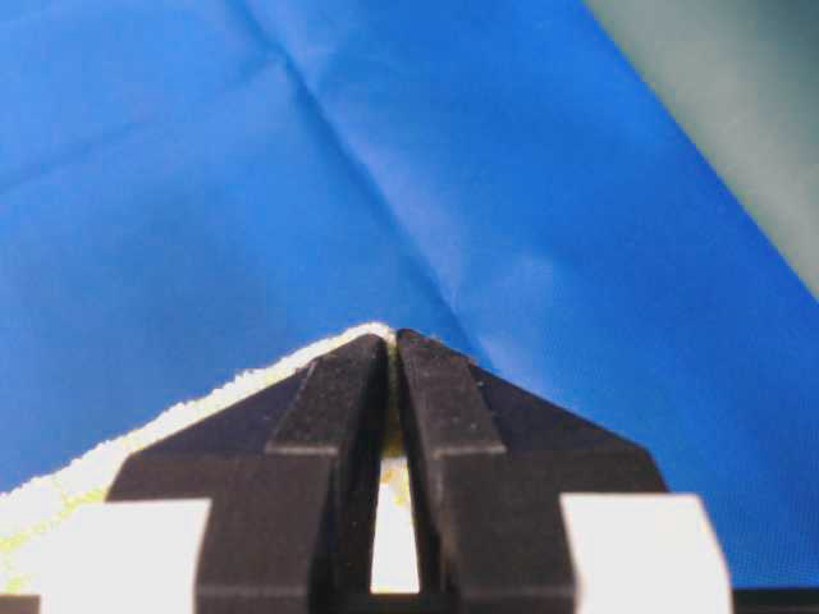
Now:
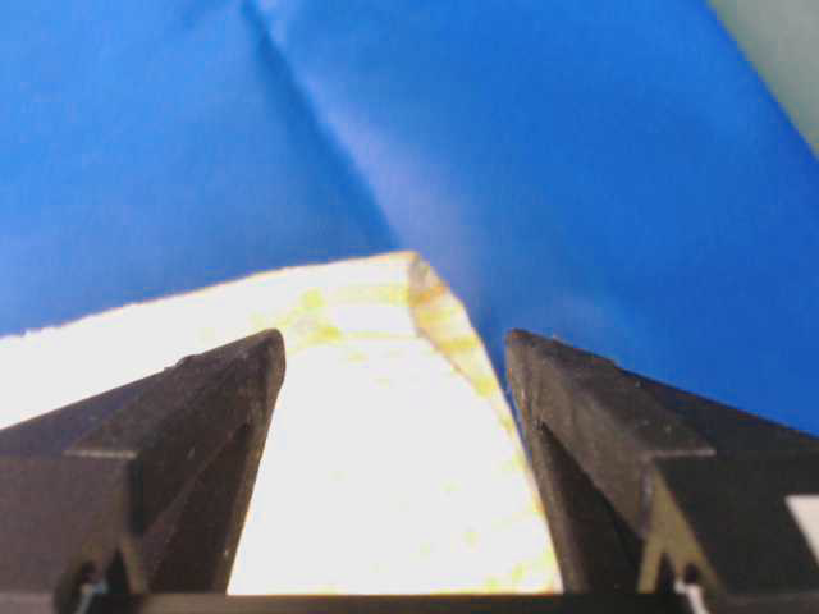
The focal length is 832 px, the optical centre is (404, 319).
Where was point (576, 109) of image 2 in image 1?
[487, 145]
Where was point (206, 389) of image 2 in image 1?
on the gripper
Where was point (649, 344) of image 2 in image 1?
[548, 303]
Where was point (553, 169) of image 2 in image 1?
[472, 187]
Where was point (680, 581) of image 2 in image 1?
on the gripper
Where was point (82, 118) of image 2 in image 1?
[123, 170]
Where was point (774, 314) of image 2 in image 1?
[638, 276]
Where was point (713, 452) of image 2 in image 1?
on the gripper
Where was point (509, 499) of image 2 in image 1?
hidden
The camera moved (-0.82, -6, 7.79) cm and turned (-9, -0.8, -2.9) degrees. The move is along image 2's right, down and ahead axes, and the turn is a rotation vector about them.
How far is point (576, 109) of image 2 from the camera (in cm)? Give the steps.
Match in image 1: (487, 145)
Lens distortion: small
Without the rotation = (487, 145) rotated by (9, 0.8, 2.9) degrees = (515, 7)
Disparity in y = 7 − 109 = -102 px
Pixels from centre = 7 − 319 = -312 px
Depth = (focal length × move down − pixels from centre × move ahead) / disparity = (832 × (-6) − (-312) × 7.79) / (-102) = (-4992 − (-2430.48)) / (-102) = -2561.52 / (-102) = 25.1 cm
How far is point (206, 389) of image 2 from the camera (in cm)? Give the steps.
Match in image 1: it moves with the camera, so can't triangulate
Depth by eye ≈ 11.4 cm
